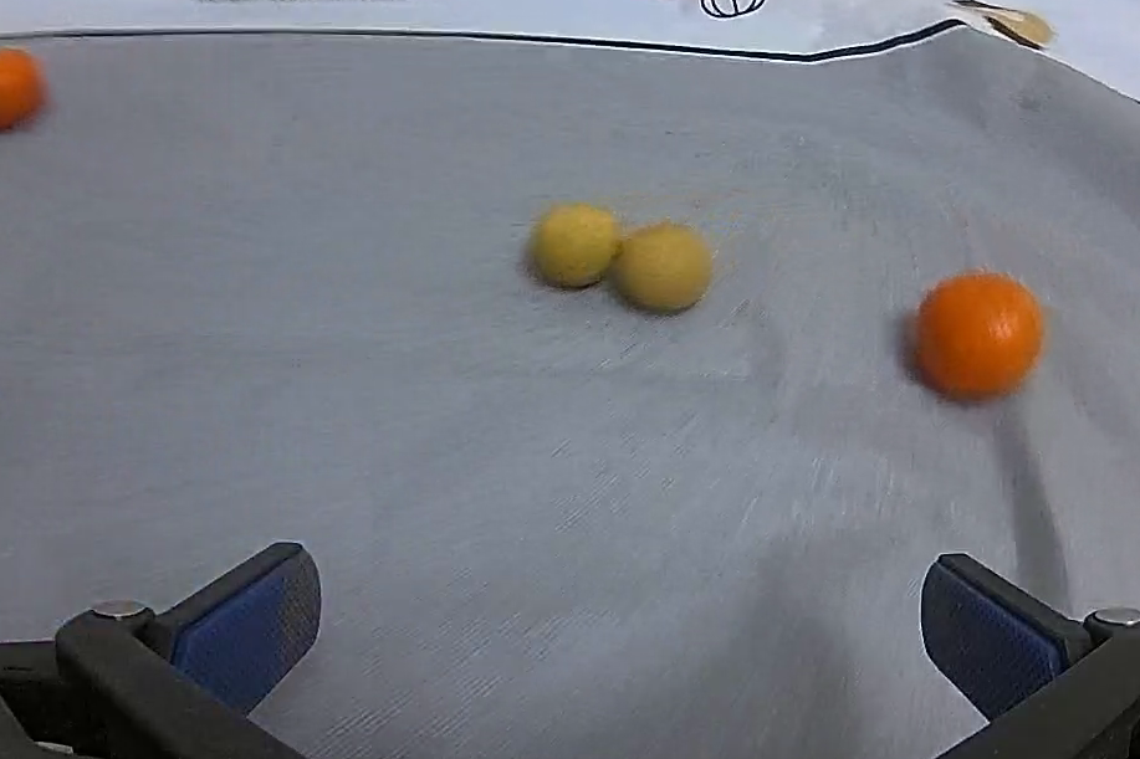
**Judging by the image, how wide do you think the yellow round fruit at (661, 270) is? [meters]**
0.027 m

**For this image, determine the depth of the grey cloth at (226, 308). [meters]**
0.251 m

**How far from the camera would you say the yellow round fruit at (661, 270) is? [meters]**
0.258 m

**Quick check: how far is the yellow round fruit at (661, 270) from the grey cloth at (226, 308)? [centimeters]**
12.5 cm

